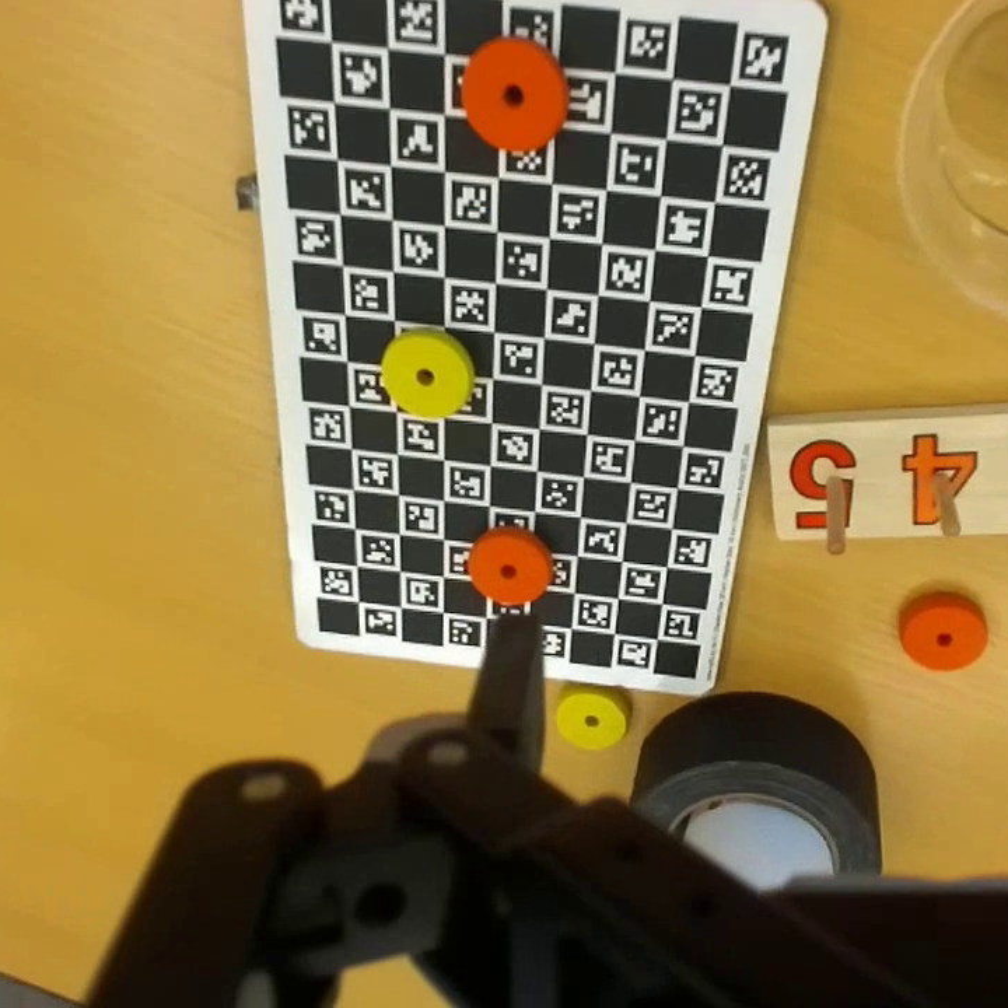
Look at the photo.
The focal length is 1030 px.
would the yellow disc be more than 20 mm across
(A) No
(B) Yes
Answer: B
Looking at this photo, what's the depth of the checkered board?
(A) 399 mm
(B) 272 mm
(C) 126 mm
(D) 185 mm
Answer: A
So how far away from us is the yellow disc in this picture?
(A) 240 mm
(B) 401 mm
(C) 1117 mm
(D) 669 mm
Answer: B
how far the wooden number strip at pixel [997, 517] from the yellow disc at pixel [443, 356]
(A) 127 mm
(B) 70 mm
(C) 229 mm
Answer: C
Give the depth of the wooden number strip relative to the camera.
(A) 412 mm
(B) 294 mm
(C) 577 mm
(D) 809 mm
Answer: A
